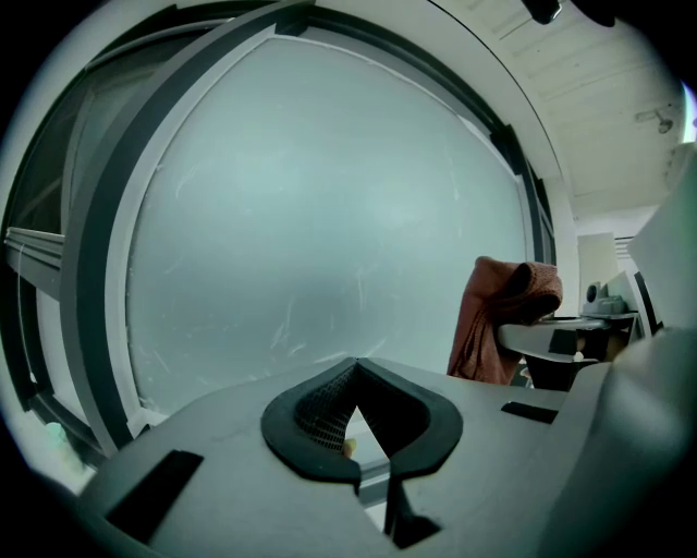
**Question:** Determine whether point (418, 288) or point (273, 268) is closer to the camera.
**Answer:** point (273, 268)

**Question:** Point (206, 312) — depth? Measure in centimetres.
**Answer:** 22.3

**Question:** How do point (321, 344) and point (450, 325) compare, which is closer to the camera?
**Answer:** point (321, 344)

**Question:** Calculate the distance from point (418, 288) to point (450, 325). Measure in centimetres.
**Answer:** 17.4

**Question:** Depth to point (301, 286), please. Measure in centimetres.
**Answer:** 28.5

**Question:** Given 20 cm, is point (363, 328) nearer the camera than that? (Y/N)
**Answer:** N

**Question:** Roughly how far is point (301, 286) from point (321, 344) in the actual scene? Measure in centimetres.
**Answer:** 11.8

